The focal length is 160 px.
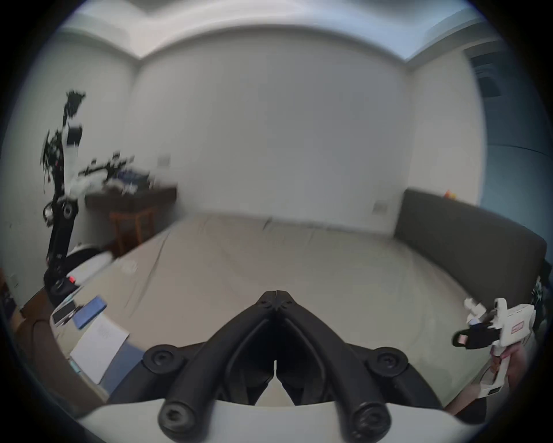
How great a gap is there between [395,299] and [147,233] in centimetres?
191.9

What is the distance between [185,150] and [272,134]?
2.712ft

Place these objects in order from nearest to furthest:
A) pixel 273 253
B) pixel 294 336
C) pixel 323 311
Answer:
pixel 294 336
pixel 323 311
pixel 273 253

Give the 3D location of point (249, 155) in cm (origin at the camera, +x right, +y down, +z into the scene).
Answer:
(-23.3, -56.3, 130.7)

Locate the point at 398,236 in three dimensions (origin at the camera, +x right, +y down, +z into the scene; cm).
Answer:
(120.9, 14.4, 133.4)

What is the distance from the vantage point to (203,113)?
118.8 centimetres

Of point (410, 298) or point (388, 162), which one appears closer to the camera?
point (410, 298)

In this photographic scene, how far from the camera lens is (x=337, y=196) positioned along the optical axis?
1.383m

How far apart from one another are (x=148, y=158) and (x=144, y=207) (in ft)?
2.381

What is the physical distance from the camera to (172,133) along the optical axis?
1.241m

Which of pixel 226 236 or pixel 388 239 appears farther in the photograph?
pixel 388 239

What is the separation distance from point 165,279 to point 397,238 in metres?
1.847

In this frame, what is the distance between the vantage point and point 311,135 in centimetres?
123.9

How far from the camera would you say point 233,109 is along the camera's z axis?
3.869 ft

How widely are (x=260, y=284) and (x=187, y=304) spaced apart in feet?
0.977

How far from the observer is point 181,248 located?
803 mm

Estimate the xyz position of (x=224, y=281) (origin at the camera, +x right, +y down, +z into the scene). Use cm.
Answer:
(-21.3, 24.4, 62.2)

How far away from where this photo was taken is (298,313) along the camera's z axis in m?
0.081

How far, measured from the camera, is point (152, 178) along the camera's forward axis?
1.285 m

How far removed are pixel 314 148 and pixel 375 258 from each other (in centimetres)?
98.1

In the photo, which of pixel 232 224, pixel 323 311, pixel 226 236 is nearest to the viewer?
pixel 323 311

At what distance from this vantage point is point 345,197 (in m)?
1.383

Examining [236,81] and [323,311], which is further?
[236,81]
